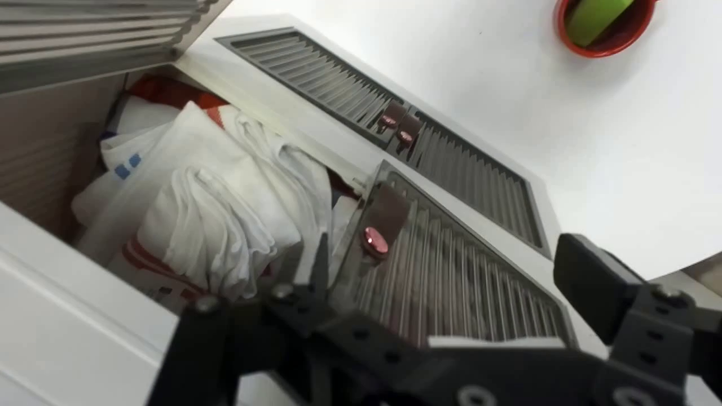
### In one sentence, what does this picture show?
A black gripper is over white furniture with slatted panels and an open compartment holding folded, mostly white cloths.

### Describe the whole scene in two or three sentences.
Seen from above, a white piece of furniture has slatted panels with brown tabs, and an open compartment on the left is filled with mostly white cloths. A red container with something green in it sits on a white surface at the top right. Black gripper parts reach in along the bottom of the view.

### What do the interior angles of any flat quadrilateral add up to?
360 degrees

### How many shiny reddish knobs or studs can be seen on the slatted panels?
There are three shiny reddish studs.

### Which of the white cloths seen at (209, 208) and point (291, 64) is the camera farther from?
point (291, 64)

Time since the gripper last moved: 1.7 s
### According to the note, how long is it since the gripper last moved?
It has been 1.7 s since the gripper last moved.

